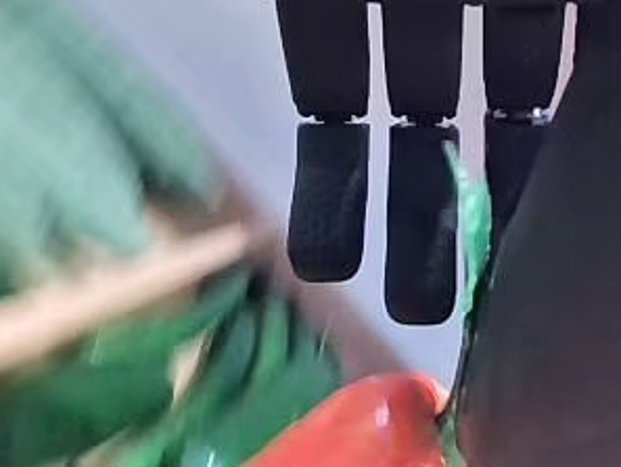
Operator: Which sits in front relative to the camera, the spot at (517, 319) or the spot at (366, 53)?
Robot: The spot at (517, 319).
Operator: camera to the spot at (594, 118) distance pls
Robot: Approx. 5.4 cm.
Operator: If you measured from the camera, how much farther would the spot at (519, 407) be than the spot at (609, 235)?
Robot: Approx. 2.4 cm.
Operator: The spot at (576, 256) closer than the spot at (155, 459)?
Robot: Yep.
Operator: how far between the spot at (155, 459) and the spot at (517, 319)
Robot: Approx. 27.9 cm.
